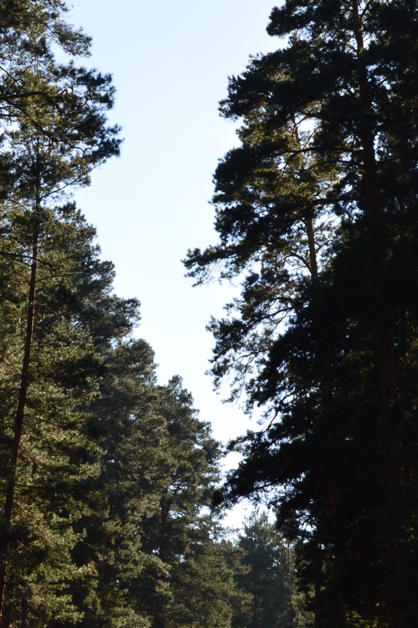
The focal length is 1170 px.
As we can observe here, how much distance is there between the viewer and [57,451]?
96.0 ft

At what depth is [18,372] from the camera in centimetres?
2858

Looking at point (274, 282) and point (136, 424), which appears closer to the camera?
point (274, 282)

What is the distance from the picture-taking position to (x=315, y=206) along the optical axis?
27.4 m

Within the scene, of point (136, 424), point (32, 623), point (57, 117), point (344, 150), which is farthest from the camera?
point (136, 424)

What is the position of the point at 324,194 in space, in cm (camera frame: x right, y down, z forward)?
(269, -280, 2746)

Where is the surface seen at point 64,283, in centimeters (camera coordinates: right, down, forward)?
(-397, -83, 3209)

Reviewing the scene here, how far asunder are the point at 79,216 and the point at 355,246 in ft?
48.4

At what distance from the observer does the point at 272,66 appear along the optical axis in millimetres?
26283

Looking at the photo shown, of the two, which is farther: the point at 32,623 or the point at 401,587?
the point at 32,623

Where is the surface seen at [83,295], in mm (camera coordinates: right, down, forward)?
(-4877, -725, 45536)

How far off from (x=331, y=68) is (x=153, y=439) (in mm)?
27877

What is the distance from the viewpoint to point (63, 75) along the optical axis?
66.2ft

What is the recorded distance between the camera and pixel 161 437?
49756 mm

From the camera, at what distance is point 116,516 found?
4064cm

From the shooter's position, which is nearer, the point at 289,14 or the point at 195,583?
the point at 289,14

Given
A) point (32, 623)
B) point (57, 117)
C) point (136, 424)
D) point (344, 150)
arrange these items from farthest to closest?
point (136, 424)
point (32, 623)
point (344, 150)
point (57, 117)

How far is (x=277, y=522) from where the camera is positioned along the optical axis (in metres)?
27.0

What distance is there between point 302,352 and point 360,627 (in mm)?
8332

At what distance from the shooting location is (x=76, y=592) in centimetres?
4324

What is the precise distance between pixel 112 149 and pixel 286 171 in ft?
27.0

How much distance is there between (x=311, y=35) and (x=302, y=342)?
7.18 m

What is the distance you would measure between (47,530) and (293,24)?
12.5 m
